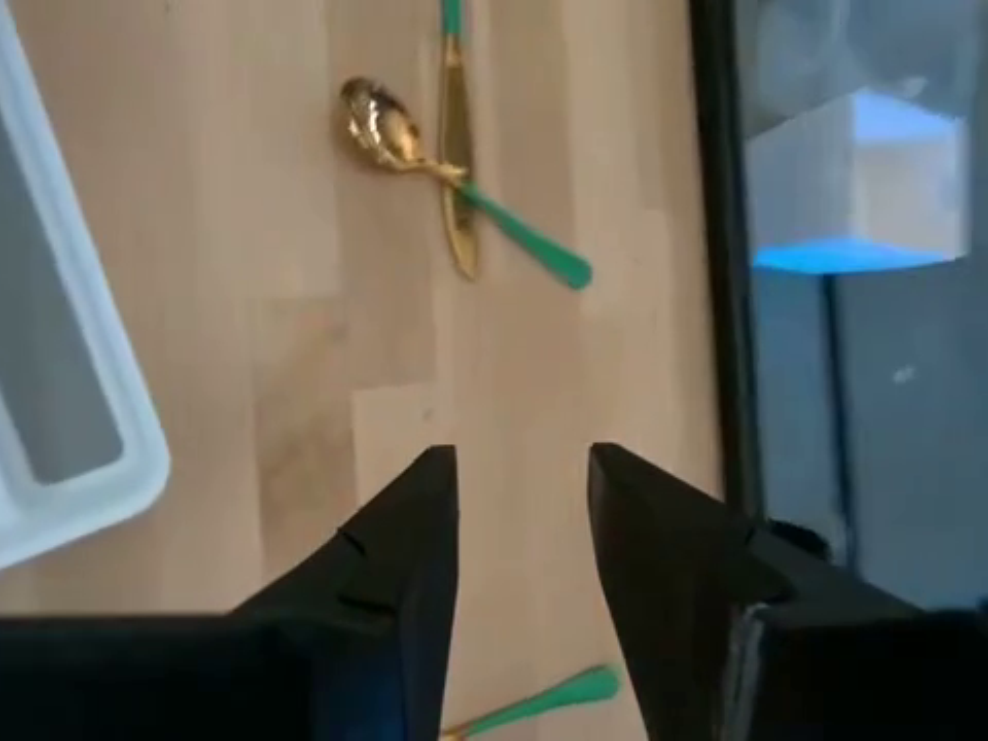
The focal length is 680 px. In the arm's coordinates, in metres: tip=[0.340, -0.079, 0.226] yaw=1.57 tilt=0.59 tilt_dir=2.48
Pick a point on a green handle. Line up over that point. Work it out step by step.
Green handle: pixel (569, 266)
Spot straight below the gripper: (295, 451)
Error right in the picture ~ 0.154 m
Error up in the picture ~ 0.106 m
Picture right, in the arm's axes = (cos(yaw), sin(yaw)) = (cos(1.57), sin(1.57)) = (0.001, 1.000)
Picture up, in the arm's axes = (-sin(yaw), cos(yaw)) = (-1.000, 0.001)
Move = error right * picture right + error up * picture up = 0.154 * (0.001, 1.000) + 0.106 * (-1.000, 0.001) = (-0.106, 0.154) m
Target = tip + move = (0.340, -0.079) + (-0.106, 0.154) = (0.234, 0.075) m
Distance to move = sqrt((-0.106)**2 + 0.154**2) = 0.187 m
Lined up already (within 0.02 m)? 0.187 >= 0.02, so no
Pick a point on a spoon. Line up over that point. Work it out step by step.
Spoon: pixel (381, 126)
Spot straight below the gripper: (295, 451)
Error right in the picture ~ 0.034 m
Error up in the picture ~ 0.161 m
Picture right, in the arm's axes = (cos(yaw), sin(yaw)) = (cos(1.57), sin(1.57)) = (0.001, 1.000)
Picture up, in the arm's axes = (-sin(yaw), cos(yaw)) = (-1.000, 0.001)
Move = error right * picture right + error up * picture up = 0.034 * (0.001, 1.000) + 0.161 * (-1.000, 0.001) = (-0.161, 0.034) m
Target = tip + move = (0.340, -0.079) + (-0.161, 0.034) = (0.179, -0.045) m
Distance to move = sqrt((-0.161)**2 + 0.034**2) = 0.165 m
Lined up already (within 0.02 m)? 0.165 >= 0.02, so no
